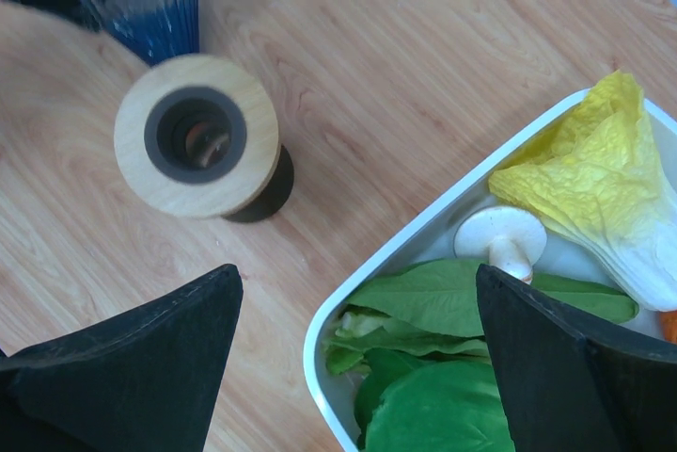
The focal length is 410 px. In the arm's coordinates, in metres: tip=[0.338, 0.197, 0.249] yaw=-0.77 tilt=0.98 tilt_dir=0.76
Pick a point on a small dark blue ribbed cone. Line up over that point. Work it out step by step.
Small dark blue ribbed cone: at (153, 25)
Where the gripper would land: (345, 267)
Error right in the image ≈ -0.164 m
Error up in the image ≈ 0.206 m
Image right, in the arm's axes = (cos(yaw), sin(yaw)) = (cos(-0.77), sin(-0.77)) = (0.718, -0.696)
Image up, in the arm's axes = (-sin(yaw), cos(yaw)) = (0.696, 0.718)
Move = error right * image right + error up * image up = -0.164 * (0.718, -0.696) + 0.206 * (0.696, 0.718) = (0.026, 0.262) m
Goal = tip + move = (0.338, 0.197) + (0.026, 0.262) = (0.364, 0.459) m
Length of the move = sqrt(0.026^2 + 0.262^2) = 0.263 m
Lined up already (within 0.02 m)? 0.263 >= 0.02, so no
